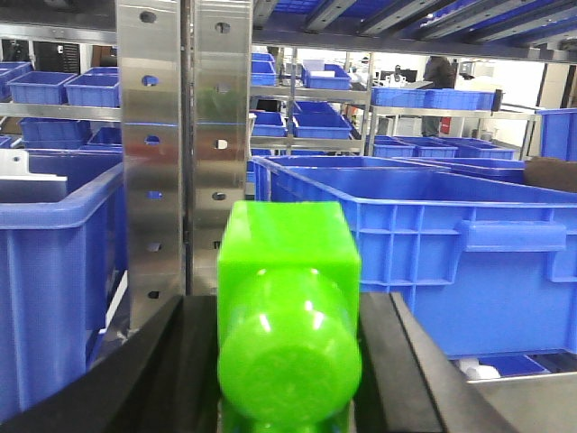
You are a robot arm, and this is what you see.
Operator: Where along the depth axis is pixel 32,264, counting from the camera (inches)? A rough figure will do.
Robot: 12
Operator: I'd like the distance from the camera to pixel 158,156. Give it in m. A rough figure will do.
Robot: 0.38
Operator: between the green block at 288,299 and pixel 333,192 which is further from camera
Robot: pixel 333,192
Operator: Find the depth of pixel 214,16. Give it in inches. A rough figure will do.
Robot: 14
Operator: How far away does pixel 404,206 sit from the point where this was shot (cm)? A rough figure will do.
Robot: 41
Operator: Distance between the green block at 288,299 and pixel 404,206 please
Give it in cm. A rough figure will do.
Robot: 34
